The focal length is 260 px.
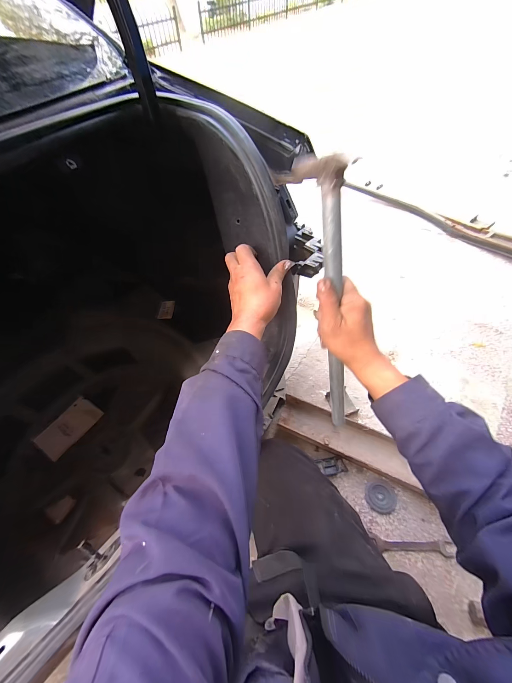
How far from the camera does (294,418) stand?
938 millimetres

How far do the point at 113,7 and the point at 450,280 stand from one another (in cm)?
150.1

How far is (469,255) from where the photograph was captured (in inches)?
54.74

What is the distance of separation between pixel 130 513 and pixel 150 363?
0.832 meters

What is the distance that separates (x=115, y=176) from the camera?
801 millimetres

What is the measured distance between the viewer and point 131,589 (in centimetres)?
18.1

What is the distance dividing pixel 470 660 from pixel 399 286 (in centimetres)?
137.3

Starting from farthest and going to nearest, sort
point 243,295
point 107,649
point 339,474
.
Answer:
point 339,474 → point 243,295 → point 107,649

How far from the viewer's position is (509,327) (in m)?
1.096

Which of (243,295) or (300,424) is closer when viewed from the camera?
(243,295)

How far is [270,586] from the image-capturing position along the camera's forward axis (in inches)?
17.33

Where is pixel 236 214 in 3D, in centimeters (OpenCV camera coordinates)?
(-3.6, -23.3, 47.4)

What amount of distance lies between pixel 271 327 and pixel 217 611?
0.427 m

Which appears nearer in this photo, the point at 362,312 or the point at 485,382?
the point at 362,312

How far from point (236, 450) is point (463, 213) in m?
2.267

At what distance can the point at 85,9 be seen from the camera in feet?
1.490

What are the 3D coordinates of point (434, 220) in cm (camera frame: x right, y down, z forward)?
(106.4, -71.9, 154.4)

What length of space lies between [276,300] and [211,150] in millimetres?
270

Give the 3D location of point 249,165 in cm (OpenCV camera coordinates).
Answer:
(-1.0, -26.1, 38.5)

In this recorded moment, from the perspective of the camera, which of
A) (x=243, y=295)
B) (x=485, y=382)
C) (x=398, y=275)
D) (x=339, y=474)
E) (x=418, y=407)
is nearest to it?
(x=418, y=407)

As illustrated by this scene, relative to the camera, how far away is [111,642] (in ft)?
0.547

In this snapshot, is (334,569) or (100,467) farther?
(100,467)

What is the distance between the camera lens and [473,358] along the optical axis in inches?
41.11
